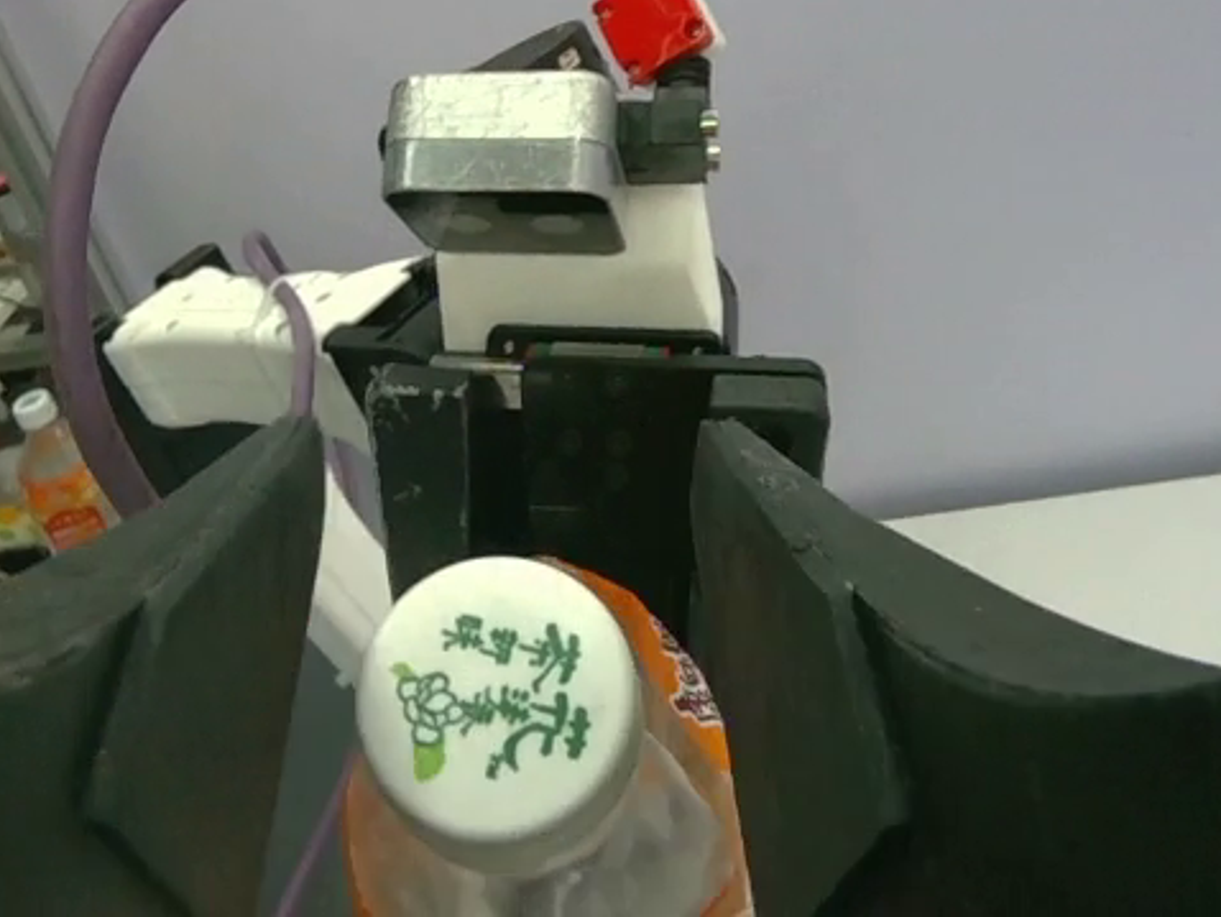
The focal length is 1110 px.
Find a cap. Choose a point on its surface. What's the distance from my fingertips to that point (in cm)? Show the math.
Where the fingertips would meet: at (505, 438), depth: about 14.9 cm
Cap: at (494, 675), depth: about 11.6 cm
Forward = object depth - fingertip depth = 11.6 - 14.9 = -3.3 cm
Right of the fingertips: about -0.1 cm
Down from the fingertips: about 2.1 cm
Distance = sqrt(forward^2 + right^2 + down^2) = sqrt((-3.3)^2 + (-0.1)^2 + 2.1^2) = 3.9 cm
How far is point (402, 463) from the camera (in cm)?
22.4
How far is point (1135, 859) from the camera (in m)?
0.049
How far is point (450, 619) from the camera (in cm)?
12.0
